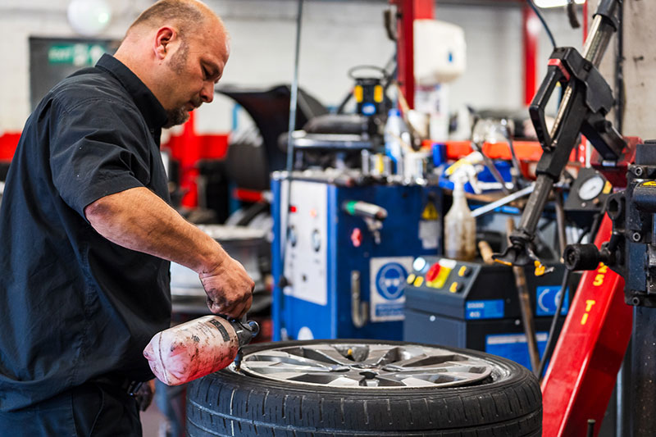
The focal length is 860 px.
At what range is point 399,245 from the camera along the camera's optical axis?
3.88 meters

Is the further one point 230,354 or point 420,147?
point 420,147

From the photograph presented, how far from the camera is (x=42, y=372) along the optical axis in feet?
5.66

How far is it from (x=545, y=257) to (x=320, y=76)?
37.1 feet

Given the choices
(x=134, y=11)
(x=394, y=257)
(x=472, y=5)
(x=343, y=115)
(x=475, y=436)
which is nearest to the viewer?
(x=475, y=436)

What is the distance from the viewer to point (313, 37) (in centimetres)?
1391

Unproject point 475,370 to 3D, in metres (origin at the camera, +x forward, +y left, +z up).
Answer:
(1.91, -0.32, -0.33)

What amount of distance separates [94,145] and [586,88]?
1144mm

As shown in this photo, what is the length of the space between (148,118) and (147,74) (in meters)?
0.10

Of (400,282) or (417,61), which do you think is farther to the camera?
(417,61)

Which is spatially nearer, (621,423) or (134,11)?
(621,423)

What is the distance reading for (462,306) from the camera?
280 centimetres

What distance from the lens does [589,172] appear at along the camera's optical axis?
96.6 inches

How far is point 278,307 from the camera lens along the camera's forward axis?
14.5 ft

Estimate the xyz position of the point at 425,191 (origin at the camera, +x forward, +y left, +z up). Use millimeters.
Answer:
(3877, -436, 121)

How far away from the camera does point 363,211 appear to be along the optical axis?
11.9 feet

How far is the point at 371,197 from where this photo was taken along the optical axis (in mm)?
3820

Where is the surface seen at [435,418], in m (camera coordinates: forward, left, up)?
(1.55, -0.19, -0.36)

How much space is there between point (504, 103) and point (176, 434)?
1213 cm

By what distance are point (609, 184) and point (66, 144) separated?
58.1 inches

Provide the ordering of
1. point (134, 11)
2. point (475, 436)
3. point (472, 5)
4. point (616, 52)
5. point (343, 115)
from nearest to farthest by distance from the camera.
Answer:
1. point (475, 436)
2. point (616, 52)
3. point (343, 115)
4. point (134, 11)
5. point (472, 5)

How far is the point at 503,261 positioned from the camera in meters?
1.99

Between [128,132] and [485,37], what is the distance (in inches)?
553
